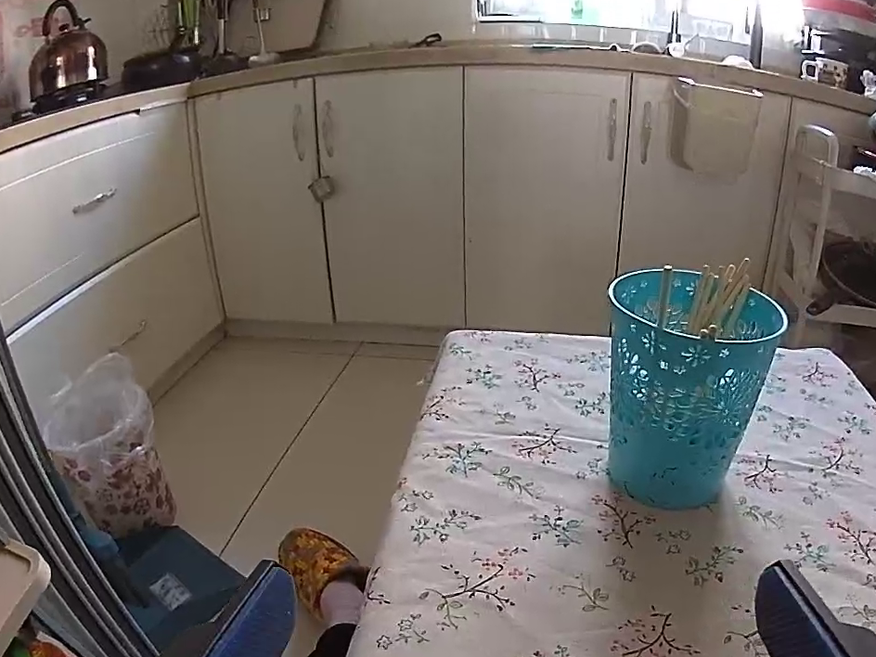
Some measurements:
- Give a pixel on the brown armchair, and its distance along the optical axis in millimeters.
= not in the image
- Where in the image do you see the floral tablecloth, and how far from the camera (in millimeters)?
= x=619, y=619, 348 millimeters
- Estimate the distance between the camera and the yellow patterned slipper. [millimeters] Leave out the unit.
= 808
